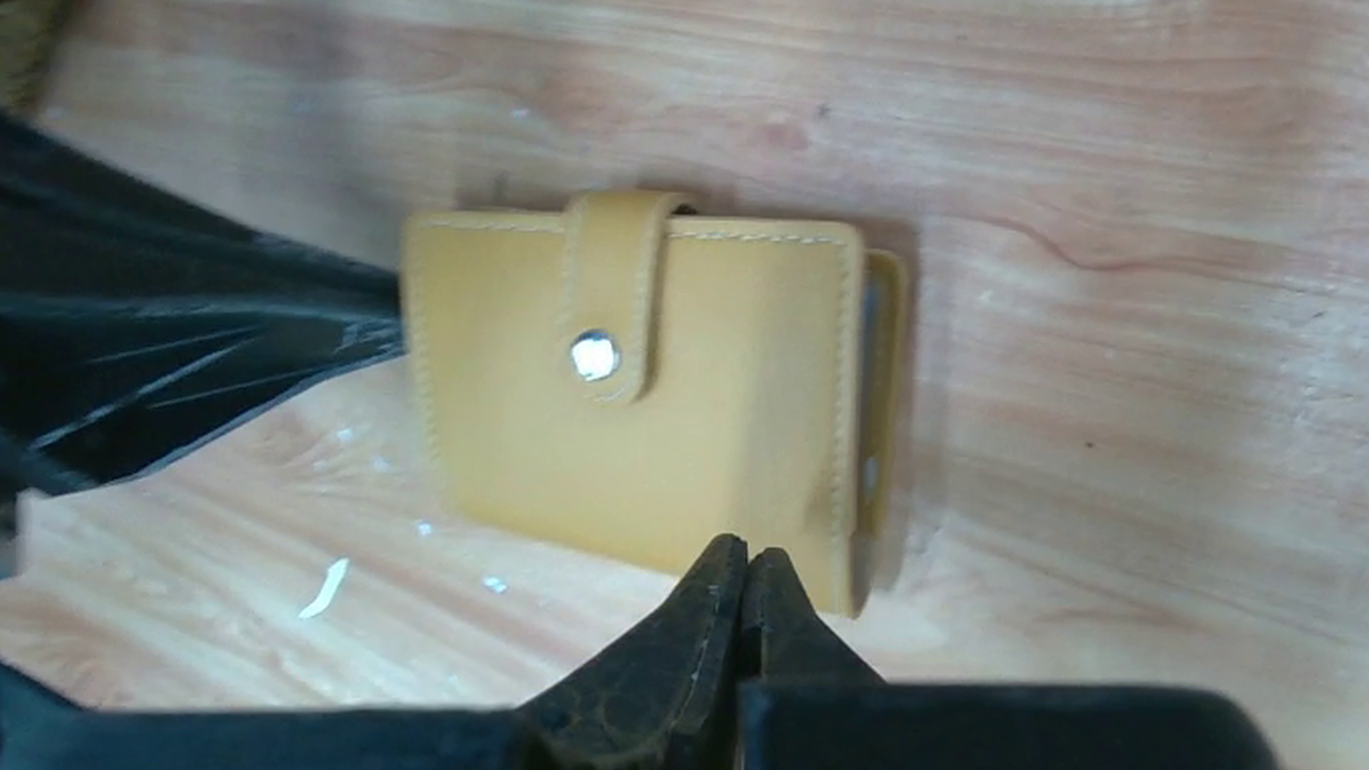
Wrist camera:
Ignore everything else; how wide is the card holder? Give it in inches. About 3.0 inches.
